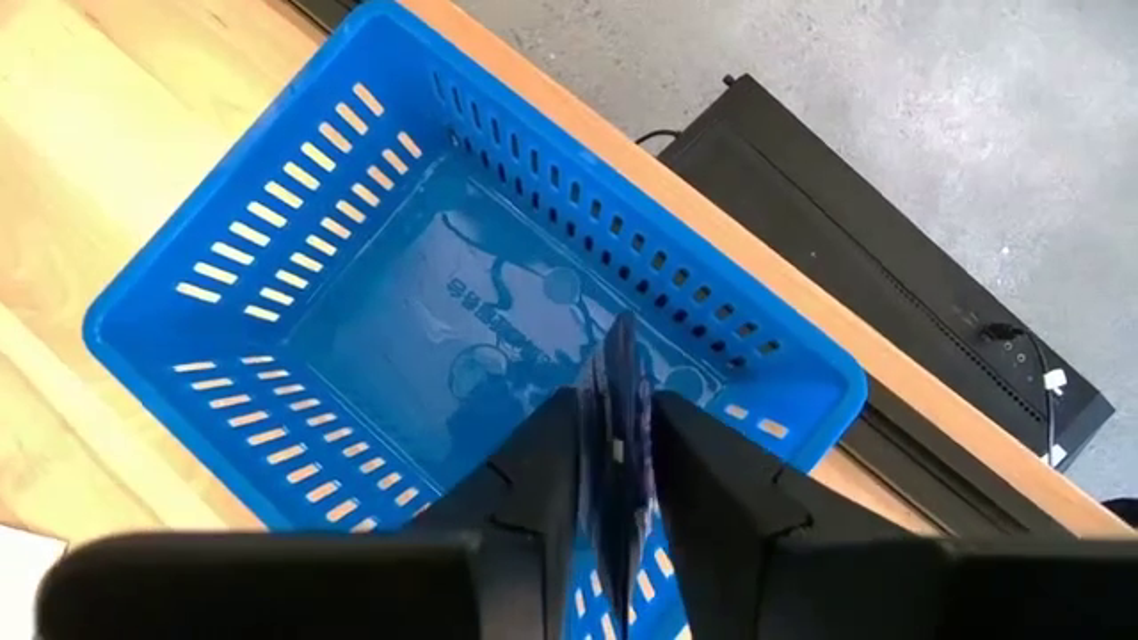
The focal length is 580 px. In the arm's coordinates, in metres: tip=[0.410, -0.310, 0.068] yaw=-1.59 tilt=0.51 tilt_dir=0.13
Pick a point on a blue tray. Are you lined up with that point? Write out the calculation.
Blue tray: pixel (393, 269)
Where the gripper would land: (622, 415)
Error right in the image ≈ -0.075 m
Error up in the image ≈ 0.047 m
Image right, in the arm's axes = (cos(yaw), sin(yaw)) = (cos(-1.59), sin(-1.59)) = (-0.019, -1.000)
Image up, in the arm's axes = (-sin(yaw), cos(yaw)) = (1.000, -0.019)
Move = error right * image right + error up * image up = -0.075 * (-0.019, -1.000) + 0.047 * (1.000, -0.019) = (0.048, 0.074) m
Goal = tip + move = (0.410, -0.310) + (0.048, 0.074) = (0.458, -0.236) m
Length of the move = sqrt(0.048^2 + 0.074^2) = 0.088 m
Lined up (within 0.02 m)? 0.088 >= 0.02, so no
